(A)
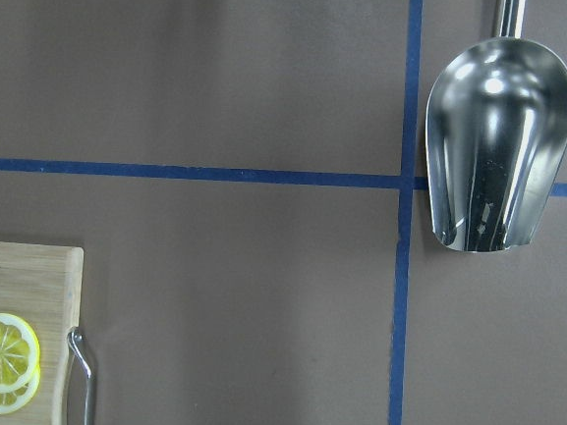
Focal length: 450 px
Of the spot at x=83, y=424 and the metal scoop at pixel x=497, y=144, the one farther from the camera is the spot at x=83, y=424.
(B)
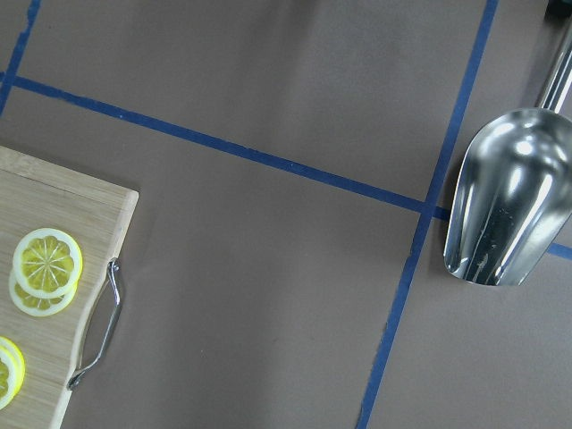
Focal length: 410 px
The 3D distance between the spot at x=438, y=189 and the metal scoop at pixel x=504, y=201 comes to 5.3 cm.
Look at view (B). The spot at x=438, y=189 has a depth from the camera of 36.5 cm.
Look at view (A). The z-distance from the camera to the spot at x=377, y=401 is 34.4 cm.
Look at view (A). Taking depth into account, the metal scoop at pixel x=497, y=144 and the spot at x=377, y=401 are 20.8 cm apart.
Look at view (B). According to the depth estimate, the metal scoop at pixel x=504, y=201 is 33.8 cm from the camera.
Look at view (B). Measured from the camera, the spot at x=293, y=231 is 36.8 cm away.
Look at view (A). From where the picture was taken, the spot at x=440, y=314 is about 34.1 cm away.
